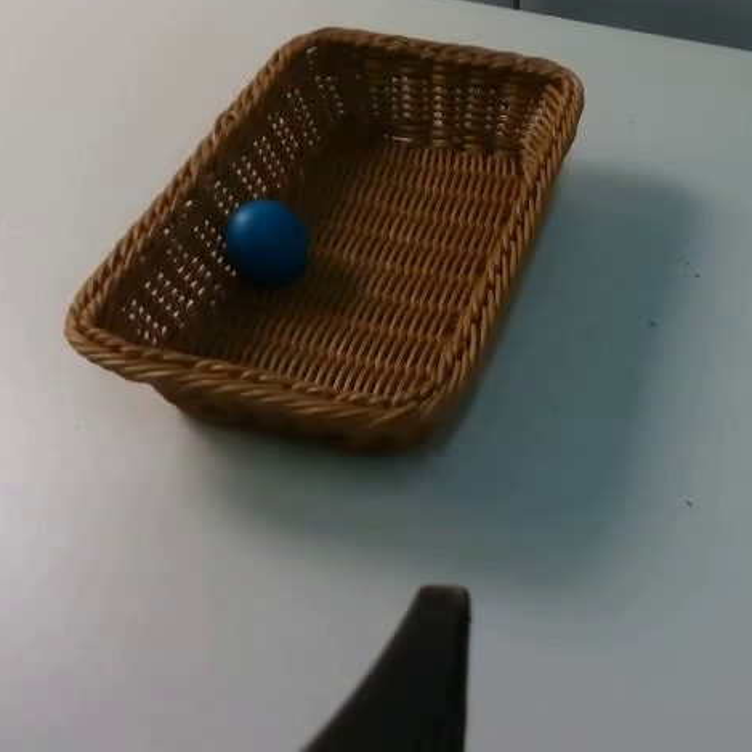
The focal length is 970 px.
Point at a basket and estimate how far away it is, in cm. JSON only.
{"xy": [255, 384], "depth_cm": 41.7}
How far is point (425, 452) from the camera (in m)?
0.477
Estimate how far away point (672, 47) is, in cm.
73.8
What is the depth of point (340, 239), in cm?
56.2
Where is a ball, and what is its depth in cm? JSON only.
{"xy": [268, 241], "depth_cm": 50.8}
